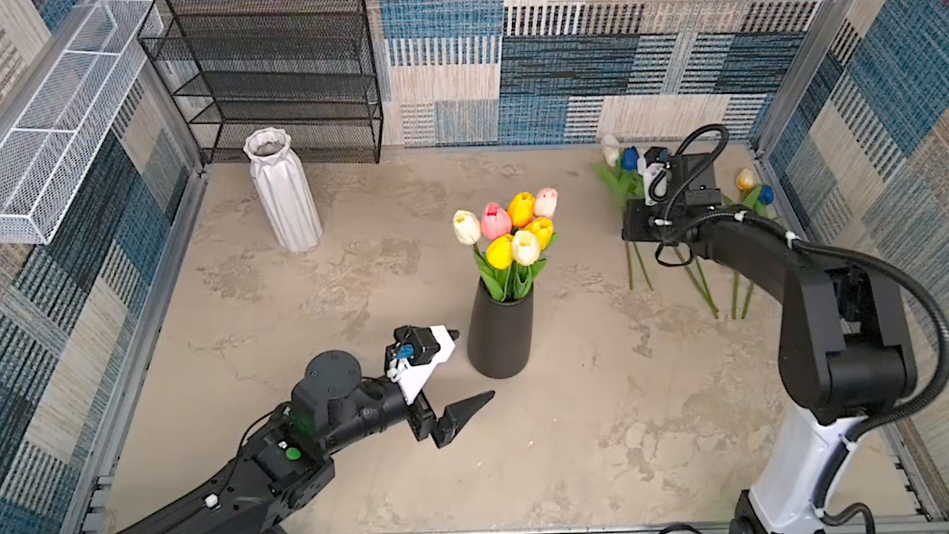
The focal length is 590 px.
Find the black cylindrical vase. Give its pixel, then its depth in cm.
(506, 327), 88.6 cm
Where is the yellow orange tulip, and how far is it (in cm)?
(521, 205), 72.2 cm
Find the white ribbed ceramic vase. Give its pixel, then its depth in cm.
(305, 230), 104.3 cm
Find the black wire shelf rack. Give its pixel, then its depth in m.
(320, 91), 1.173 m
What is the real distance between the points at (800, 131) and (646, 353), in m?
0.580
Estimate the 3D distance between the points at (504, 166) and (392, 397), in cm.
64.5
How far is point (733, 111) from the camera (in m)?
1.239
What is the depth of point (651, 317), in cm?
99.4
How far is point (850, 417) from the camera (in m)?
0.546
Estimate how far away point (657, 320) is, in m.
0.989
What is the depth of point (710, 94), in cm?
120.3
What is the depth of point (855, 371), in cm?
52.0
